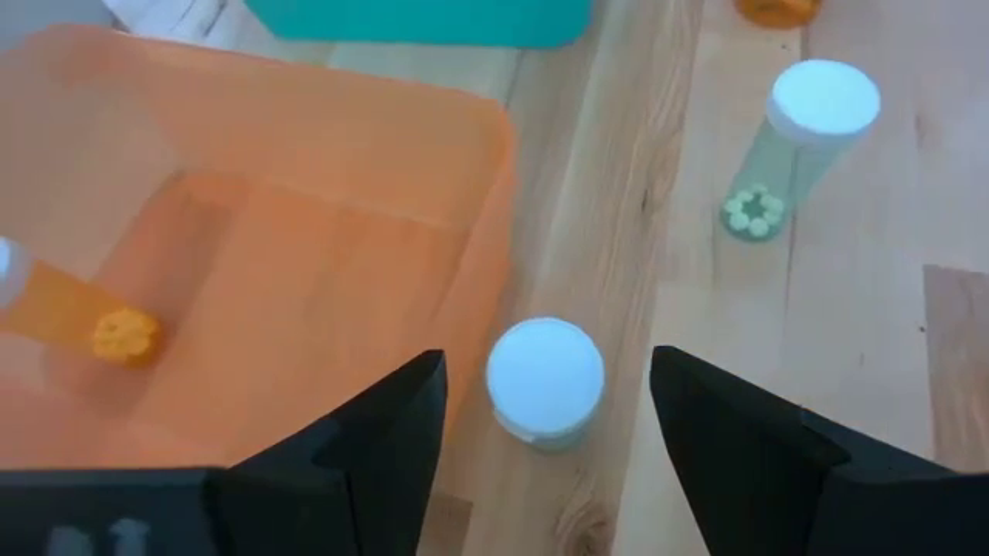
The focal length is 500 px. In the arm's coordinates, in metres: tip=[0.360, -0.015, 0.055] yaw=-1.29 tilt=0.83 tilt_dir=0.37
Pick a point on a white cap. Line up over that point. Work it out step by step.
White cap: pixel (544, 379)
Spot straight below the gripper: (545, 371)
Gap right in the picture: about -0.001 m
Gap up in the picture: about -0.002 m
Picture right, in the arm's axes = (cos(yaw), sin(yaw)) = (cos(-1.29), sin(-1.29)) = (0.277, -0.961)
Picture up, in the arm's axes = (-sin(yaw), cos(yaw)) = (0.961, 0.277)
Move = gap right * picture right + gap up * picture up = -0.001 * (0.277, -0.961) + (-0.002) * (0.961, 0.277) = (-0.002, 0.000) m
New position = tip + move = (0.360, -0.015) + (-0.002, 0.000) = (0.358, -0.015) m
Distance to move = sqrt((-0.002)^2 + 0.000^2) = 0.002 m
Already lined up (within 0.02 m)? 0.002 < 0.02, so yes
